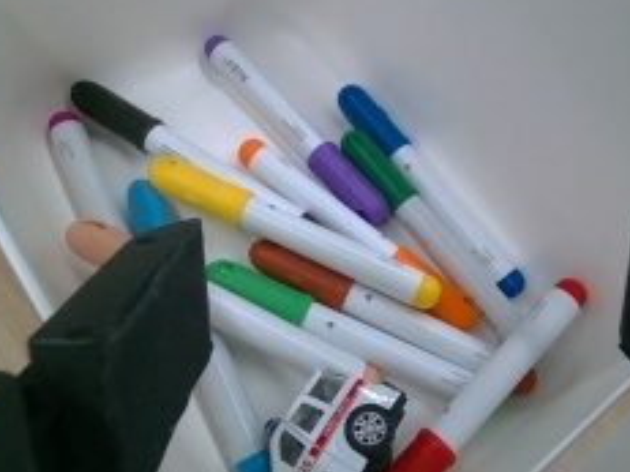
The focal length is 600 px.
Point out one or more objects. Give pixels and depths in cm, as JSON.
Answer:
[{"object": "toy car", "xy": [334, 451], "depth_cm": 20.4}, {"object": "white bin", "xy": [552, 58], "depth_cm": 20.8}]

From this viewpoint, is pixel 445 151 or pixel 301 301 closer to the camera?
pixel 301 301

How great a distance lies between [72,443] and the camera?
6.7cm

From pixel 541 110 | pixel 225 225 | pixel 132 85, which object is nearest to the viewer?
pixel 541 110

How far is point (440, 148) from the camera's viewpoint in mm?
289

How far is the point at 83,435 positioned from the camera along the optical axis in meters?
0.067

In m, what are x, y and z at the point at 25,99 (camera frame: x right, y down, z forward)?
(-0.127, -0.061, 0.270)

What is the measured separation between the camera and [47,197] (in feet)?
0.896

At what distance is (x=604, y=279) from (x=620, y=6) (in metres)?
0.110

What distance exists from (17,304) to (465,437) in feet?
0.625

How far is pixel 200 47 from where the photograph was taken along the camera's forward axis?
31.2 cm

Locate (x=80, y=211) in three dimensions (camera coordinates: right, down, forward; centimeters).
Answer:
(-10.3, -1.1, 27.2)

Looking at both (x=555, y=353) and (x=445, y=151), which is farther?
(x=445, y=151)

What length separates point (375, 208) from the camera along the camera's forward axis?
0.274m

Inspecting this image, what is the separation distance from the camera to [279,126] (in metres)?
0.297

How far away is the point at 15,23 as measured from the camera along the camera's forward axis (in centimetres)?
24.6

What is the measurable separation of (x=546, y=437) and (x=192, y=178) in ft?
0.577

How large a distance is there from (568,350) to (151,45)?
0.794 ft
